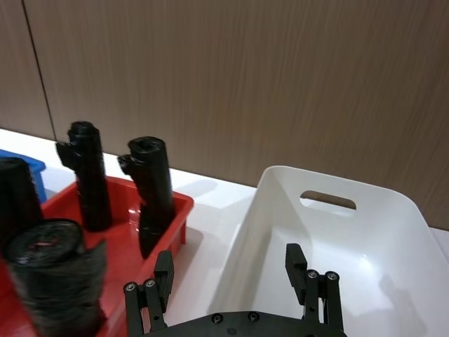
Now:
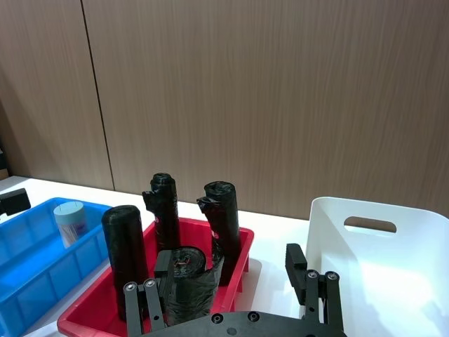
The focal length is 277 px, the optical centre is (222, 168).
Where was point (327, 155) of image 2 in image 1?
[294, 117]
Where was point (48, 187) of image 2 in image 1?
out of view
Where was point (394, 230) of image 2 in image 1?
[354, 208]
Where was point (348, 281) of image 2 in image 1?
hidden
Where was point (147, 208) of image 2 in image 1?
[64, 164]
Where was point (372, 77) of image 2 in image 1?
[355, 24]
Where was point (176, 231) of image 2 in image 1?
[104, 192]
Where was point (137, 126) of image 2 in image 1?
[78, 65]
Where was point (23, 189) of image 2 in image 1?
out of view
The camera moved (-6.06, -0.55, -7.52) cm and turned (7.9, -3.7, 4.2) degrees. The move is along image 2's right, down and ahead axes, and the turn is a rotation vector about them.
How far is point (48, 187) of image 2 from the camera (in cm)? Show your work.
In image 1: out of view, so can't triangulate
Depth: about 78.5 cm
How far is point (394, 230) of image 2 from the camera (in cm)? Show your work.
In image 1: (354, 208)
Lens distortion: small
Corrected for the turn = (354, 208) rotated by (-7.9, 3.7, -4.2) degrees = (385, 239)
Parallax in x = 385 - 394 = -9 px, too small to triangulate
Depth: about 54.8 cm
